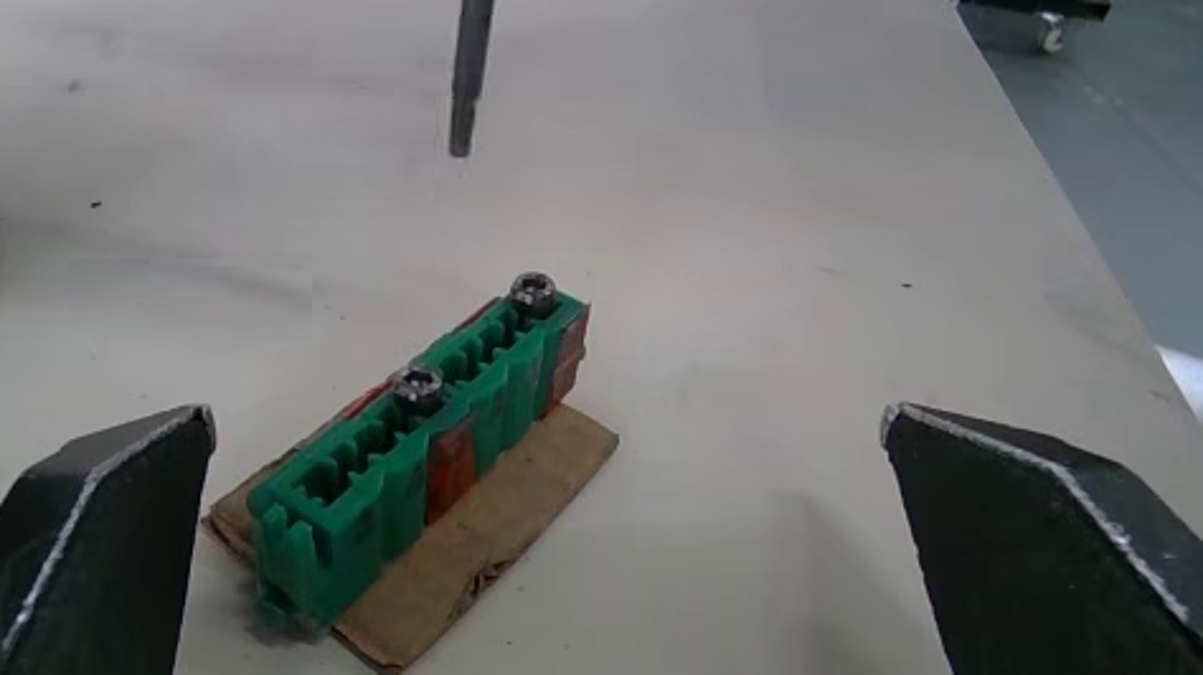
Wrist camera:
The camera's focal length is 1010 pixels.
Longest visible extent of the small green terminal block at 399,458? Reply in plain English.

Approximately 4.9 centimeters.

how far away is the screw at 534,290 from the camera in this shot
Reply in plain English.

11.9 centimeters, roughly.

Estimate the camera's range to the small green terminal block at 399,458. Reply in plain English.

Roughly 10.0 centimeters.

